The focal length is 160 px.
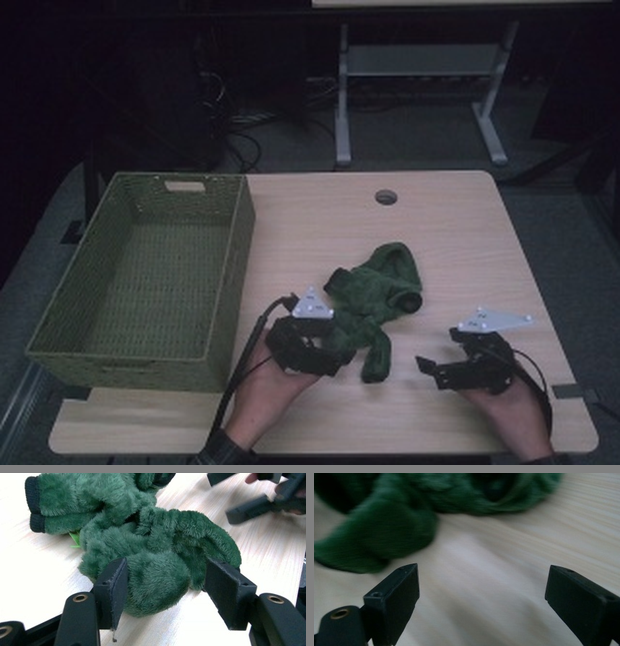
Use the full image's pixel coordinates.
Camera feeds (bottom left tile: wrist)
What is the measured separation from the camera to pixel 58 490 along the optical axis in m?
0.136

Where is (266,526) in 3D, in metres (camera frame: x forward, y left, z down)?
(0.236, -0.172, -0.050)

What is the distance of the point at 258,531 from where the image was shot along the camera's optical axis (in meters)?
0.229

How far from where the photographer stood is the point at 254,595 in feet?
0.232

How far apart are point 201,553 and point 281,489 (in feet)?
0.349

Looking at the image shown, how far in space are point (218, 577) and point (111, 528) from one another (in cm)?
9.8

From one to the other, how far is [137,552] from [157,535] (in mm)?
23

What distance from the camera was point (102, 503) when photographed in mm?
140

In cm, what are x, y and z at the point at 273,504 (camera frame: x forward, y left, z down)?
(16.6, -12.9, -5.9)

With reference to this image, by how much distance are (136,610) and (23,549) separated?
0.461 feet

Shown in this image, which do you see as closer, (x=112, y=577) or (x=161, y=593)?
(x=112, y=577)

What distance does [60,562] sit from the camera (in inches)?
6.38

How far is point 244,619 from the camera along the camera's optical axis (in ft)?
0.244

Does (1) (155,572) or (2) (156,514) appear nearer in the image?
(1) (155,572)

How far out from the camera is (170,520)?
137mm

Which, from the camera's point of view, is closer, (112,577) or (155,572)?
(112,577)

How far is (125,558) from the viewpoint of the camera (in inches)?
3.84
